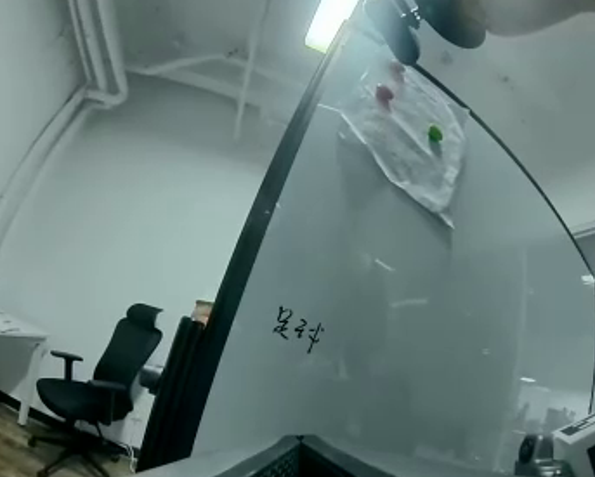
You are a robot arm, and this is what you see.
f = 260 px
Prompt: Of point (384, 403) and point (339, 458), which is a longer way from the camera?
Response: point (384, 403)

Prompt: So how far away from us is point (502, 294) in this picture in inches?
Response: 14.2 inches

Prompt: Guess how far point (295, 202) is from the lens. Use inches.
Response: 10.5 inches

Prompt: Is point (186, 84) at less than 60 inches from the camera?
Response: nope

Prompt: Please tell me the depth of point (385, 202) as seen from the camera. Use inches.
Response: 12.3 inches

Prompt: Along the viewing direction, how far away is point (240, 240) in inches?
Response: 9.2 inches

